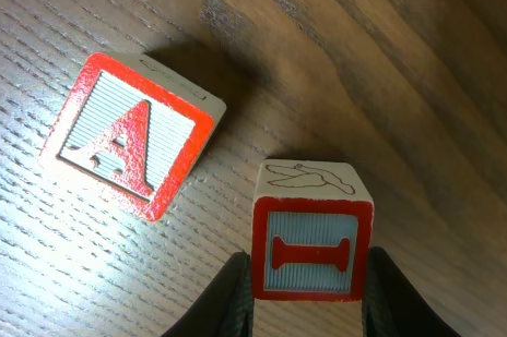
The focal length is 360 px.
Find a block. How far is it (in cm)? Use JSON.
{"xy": [138, 118], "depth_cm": 7.8}
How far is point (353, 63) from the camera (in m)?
0.111
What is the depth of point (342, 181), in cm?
10.0
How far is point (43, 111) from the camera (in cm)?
10.3
